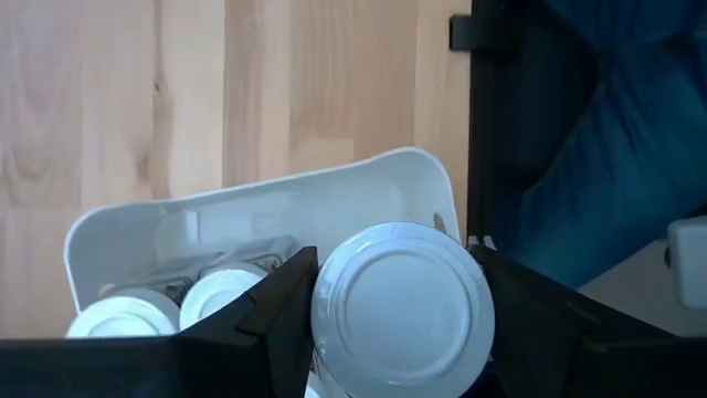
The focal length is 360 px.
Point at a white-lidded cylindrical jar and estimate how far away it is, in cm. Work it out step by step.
Pixel: (403, 307)
Edge pixels: (310, 310), (493, 310)
Span in pixels = 493 − 310 = 183 px
Real span ≈ 4.2 cm
Distance = focal length × real span ÷ span in pixels = 360 × 4.2 ÷ 183 = 8.3 cm
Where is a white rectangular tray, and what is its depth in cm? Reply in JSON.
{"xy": [276, 210], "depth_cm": 25.8}
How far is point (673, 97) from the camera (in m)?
0.505
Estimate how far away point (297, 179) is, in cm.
25.9
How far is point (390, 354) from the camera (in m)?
0.079
